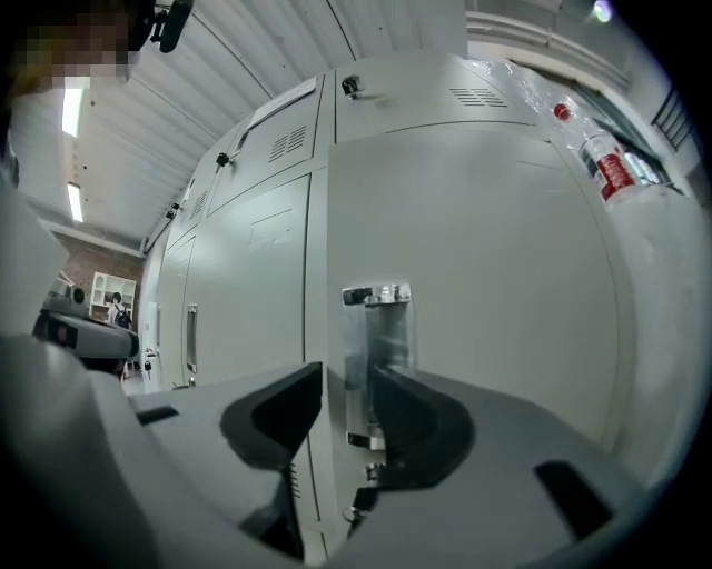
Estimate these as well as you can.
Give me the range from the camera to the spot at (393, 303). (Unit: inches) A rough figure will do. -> Somewhere near 4 inches.
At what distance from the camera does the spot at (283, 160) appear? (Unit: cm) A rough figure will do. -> I'd estimate 20 centimetres.
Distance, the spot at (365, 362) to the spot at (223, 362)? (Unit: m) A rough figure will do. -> I'd say 0.19 metres.
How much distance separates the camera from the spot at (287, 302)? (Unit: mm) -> Estimated at 149 millimetres.
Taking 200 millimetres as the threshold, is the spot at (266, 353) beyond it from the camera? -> No
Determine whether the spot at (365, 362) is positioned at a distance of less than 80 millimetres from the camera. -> No
